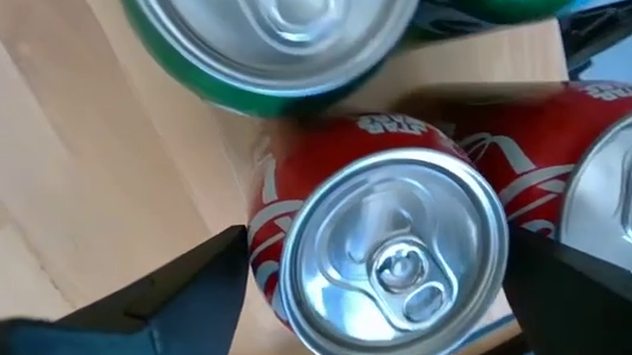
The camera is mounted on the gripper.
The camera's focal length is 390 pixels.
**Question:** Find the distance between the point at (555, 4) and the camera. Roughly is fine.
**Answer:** Approx. 8 centimetres.

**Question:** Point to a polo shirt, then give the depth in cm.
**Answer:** No polo shirt in view.

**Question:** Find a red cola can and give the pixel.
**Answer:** (388, 253)

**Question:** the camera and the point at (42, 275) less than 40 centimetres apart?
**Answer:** Yes.

